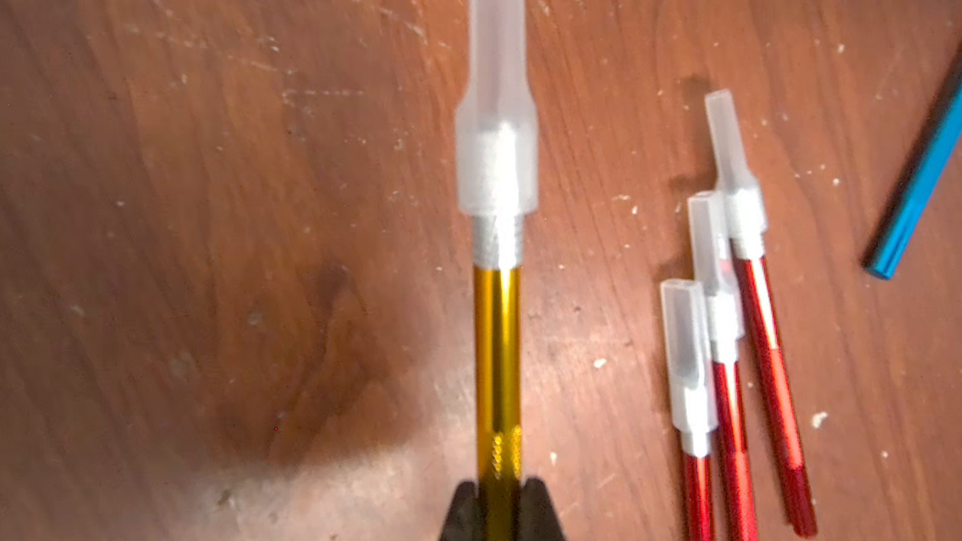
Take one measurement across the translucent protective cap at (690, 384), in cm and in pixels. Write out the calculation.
Physical span ≈ 4.9 cm
Edge pixels: (679, 280), (699, 456)
Apparent span = √((699 − 679)² + (456 − 280)²) = 177 px
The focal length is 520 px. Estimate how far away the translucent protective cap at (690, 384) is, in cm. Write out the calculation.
Distance = focal length × physical span ÷ apparent span = 520 × 4.9 ÷ 177 = 14.4 cm
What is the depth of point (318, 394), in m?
0.126
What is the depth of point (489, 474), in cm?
8.4
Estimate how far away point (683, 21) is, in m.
0.154
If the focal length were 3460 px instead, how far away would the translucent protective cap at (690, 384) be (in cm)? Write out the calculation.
Distance = focal length × physical span ÷ apparent span = 3460 × 4.9 ÷ 177 = 95.8 cm
